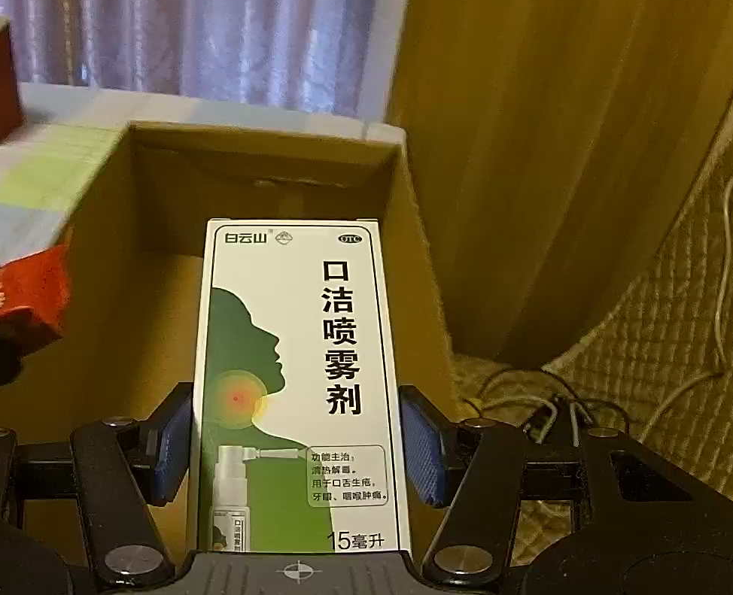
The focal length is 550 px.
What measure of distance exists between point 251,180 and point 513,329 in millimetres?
676

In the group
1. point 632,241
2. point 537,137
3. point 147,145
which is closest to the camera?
point 147,145

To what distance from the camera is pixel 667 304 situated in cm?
70.5

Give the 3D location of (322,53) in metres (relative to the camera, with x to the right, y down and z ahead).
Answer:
(-0.111, -0.677, 1.461)

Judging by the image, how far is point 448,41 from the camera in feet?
2.118

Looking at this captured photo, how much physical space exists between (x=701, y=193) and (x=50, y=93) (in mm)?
903

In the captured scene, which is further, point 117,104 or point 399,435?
point 117,104

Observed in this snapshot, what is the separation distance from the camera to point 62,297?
0.146 metres

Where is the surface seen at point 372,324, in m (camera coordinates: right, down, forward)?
(0.002, 0.007, 0.146)

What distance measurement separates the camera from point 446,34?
25.20 inches

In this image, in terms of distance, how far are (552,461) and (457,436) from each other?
2.1 cm

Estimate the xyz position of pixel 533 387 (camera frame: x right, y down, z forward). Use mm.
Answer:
(264, 142, 855)

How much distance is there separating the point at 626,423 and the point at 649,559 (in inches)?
30.64

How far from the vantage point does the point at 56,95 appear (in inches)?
25.76

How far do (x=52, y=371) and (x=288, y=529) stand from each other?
0.227 m

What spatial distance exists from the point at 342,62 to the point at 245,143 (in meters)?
1.203

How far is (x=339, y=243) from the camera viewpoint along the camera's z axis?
15.9 centimetres

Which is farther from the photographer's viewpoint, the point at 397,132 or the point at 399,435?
the point at 397,132

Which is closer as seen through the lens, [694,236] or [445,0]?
[445,0]

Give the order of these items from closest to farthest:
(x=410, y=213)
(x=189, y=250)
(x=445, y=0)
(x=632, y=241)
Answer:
1. (x=410, y=213)
2. (x=189, y=250)
3. (x=445, y=0)
4. (x=632, y=241)

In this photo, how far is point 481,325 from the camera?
97.9 cm

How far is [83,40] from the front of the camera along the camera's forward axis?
1.380 metres

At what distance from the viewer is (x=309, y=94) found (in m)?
1.554
